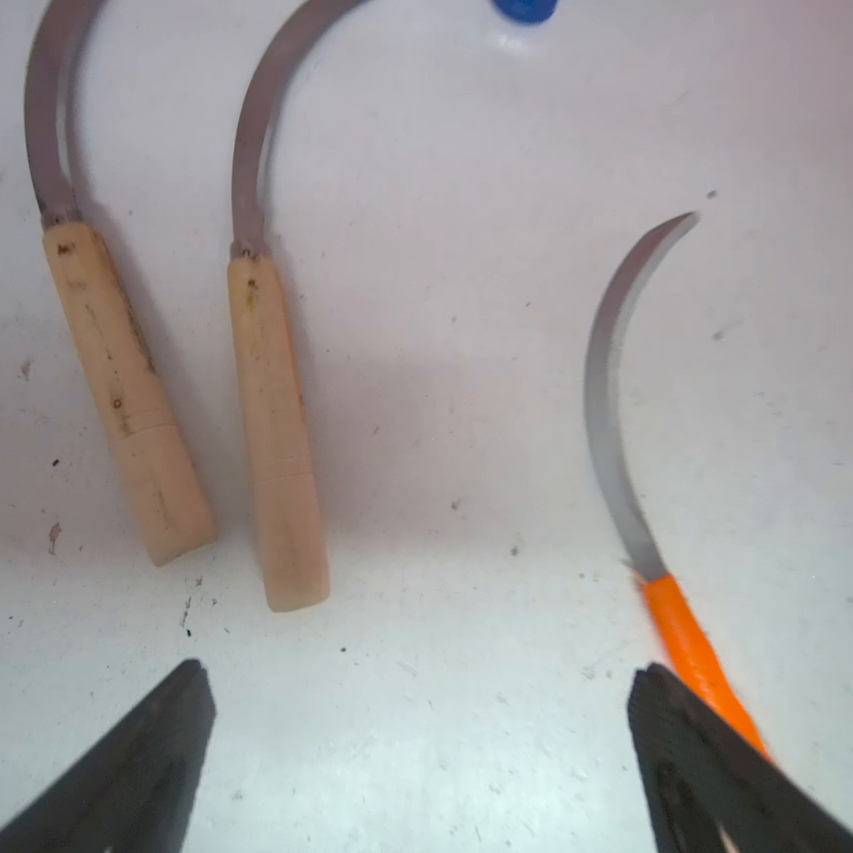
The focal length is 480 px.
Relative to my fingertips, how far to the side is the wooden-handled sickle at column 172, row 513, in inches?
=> 3.3 in left
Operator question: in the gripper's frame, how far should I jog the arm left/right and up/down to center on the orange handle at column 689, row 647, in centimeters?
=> 11.2 cm right, 7.7 cm down
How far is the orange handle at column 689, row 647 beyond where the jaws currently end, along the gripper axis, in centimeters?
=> approx. 7.1 cm
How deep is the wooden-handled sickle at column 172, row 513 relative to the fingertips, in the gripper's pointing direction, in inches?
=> approx. 2.8 in
